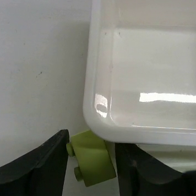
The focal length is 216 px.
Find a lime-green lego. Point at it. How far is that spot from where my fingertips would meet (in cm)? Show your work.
Where the fingertips would meet: pixel (94, 135), depth ~ 14.9 cm
Lime-green lego: pixel (91, 164), depth ~ 12.8 cm
Forward = object depth - fingertip depth = 12.8 - 14.9 = -2.1 cm
Right of the fingertips ~ -0.1 cm
Down from the fingertips ~ 1.5 cm
Distance = sqrt(forward**2 + right**2 + down**2) = sqrt((-2.1)**2 + (-0.1)**2 + 1.5**2) = 2.6 cm
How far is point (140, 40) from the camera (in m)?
0.162
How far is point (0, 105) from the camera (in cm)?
16.3
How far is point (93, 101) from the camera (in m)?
0.099
